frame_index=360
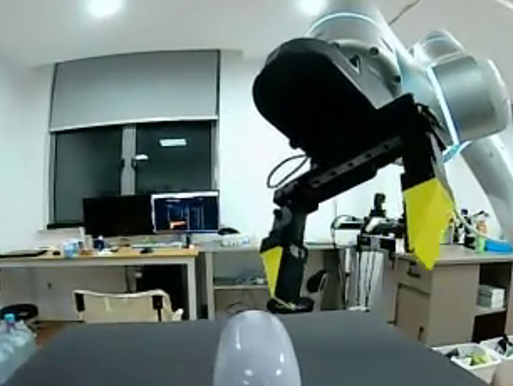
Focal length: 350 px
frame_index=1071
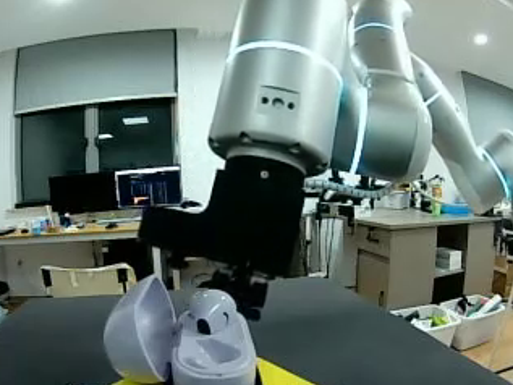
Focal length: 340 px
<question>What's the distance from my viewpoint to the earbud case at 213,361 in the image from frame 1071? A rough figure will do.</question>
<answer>0.1 m</answer>
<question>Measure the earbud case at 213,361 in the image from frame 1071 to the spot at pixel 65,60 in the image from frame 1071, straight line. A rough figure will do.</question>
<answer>3.4 m</answer>
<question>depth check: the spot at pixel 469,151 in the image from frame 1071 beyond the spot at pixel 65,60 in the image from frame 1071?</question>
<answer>No</answer>
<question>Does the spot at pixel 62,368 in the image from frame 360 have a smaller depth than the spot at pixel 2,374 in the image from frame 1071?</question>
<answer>No</answer>
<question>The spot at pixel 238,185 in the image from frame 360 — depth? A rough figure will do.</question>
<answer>3.0 m</answer>
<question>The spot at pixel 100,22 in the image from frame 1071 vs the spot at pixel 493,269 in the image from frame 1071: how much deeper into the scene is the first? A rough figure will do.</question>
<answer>0.5 m</answer>
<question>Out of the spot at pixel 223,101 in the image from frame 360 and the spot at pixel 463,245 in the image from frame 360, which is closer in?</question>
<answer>The spot at pixel 463,245 in the image from frame 360</answer>
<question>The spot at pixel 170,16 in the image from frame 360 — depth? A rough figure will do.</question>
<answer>2.4 m</answer>
